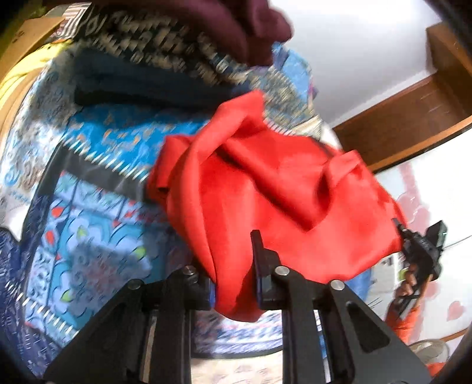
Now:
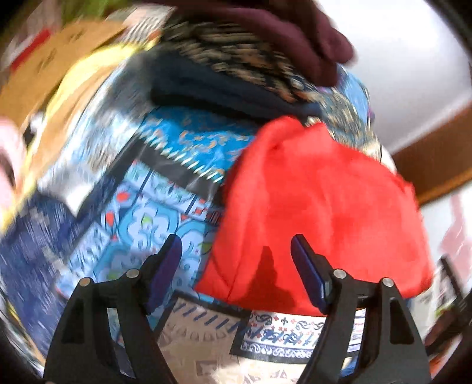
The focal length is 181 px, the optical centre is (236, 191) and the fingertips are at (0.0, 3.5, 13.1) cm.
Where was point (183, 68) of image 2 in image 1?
[101, 64]
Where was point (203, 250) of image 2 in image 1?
[139, 256]
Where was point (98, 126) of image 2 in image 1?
[25, 140]
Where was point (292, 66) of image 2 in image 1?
[215, 47]
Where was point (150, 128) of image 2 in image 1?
[73, 134]
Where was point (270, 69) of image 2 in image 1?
[191, 53]
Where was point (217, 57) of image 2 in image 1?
[133, 47]
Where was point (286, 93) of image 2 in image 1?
[210, 77]
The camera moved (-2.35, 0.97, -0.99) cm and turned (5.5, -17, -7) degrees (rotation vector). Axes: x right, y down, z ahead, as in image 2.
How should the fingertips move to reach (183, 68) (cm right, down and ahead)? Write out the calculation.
Match in image 1: (101, 64)
Lens distortion: too large to triangulate
Estimated depth ≈ 17.2 cm
Right of the camera ≈ -6.3 cm
Down from the camera ≈ -14.6 cm
Offset = (right, down, depth) - fingertips = (-6.3, -14.6, 17.2) - (0.0, 3.5, 13.1) = (-6.3, -18.1, 4.1) cm
Is that point where the fingertips would close? no
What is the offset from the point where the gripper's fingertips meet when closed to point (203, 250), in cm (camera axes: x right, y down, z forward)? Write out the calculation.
Match in image 1: (139, 256)
Lens distortion: too large to triangulate
Estimated depth ≈ 20.1 cm
Right of the camera ≈ -3.8 cm
Down from the camera ≈ 6.9 cm
Offset = (right, down, depth) - fingertips = (-3.8, 6.9, 20.1) - (0.0, 3.5, 13.1) = (-3.8, 3.4, 7.0) cm
Is that point where the fingertips would close? no
